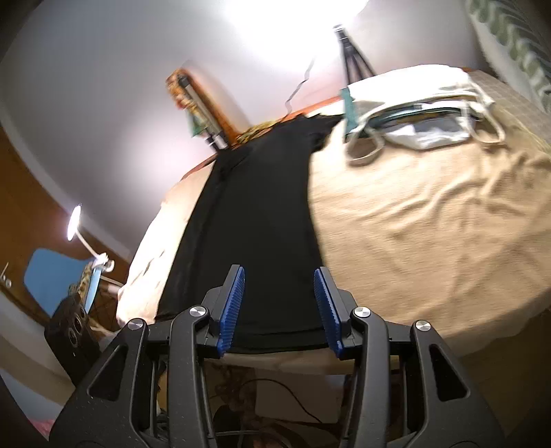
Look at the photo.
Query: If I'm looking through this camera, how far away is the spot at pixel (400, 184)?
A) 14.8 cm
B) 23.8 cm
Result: B) 23.8 cm
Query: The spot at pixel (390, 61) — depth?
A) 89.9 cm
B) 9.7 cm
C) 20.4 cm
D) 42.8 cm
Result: D) 42.8 cm
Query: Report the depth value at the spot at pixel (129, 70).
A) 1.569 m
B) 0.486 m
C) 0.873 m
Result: B) 0.486 m
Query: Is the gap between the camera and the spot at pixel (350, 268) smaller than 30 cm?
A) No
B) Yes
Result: B) Yes
